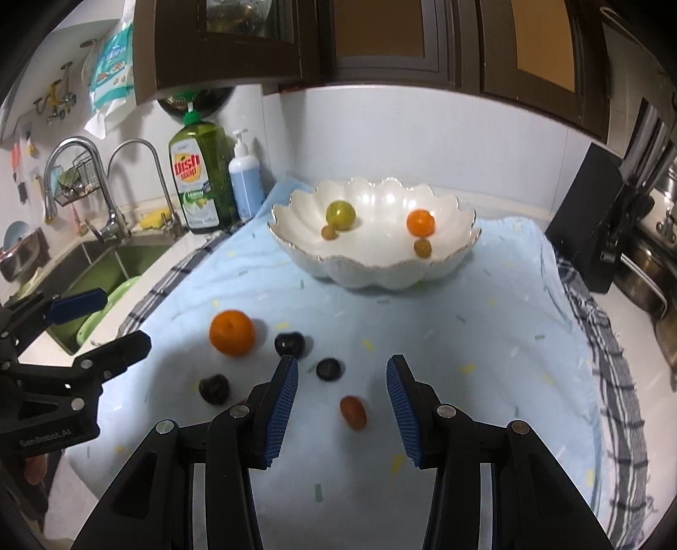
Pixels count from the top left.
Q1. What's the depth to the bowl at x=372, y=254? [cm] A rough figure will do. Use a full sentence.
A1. The estimated depth of the bowl at x=372, y=254 from the camera is 36 centimetres.

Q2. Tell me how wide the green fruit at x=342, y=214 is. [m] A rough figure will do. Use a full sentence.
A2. Edge to edge, the green fruit at x=342, y=214 spans 0.05 metres.

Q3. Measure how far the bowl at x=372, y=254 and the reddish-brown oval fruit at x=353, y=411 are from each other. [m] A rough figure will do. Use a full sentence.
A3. In the real scene, the bowl at x=372, y=254 and the reddish-brown oval fruit at x=353, y=411 are separated by 0.23 metres, point to point.

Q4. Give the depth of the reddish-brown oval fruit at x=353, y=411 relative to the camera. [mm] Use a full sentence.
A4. From where the picture was taken, the reddish-brown oval fruit at x=353, y=411 is about 182 millimetres away.

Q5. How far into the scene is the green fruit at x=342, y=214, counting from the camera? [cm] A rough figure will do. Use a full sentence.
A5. From the lens, the green fruit at x=342, y=214 is about 38 centimetres away.

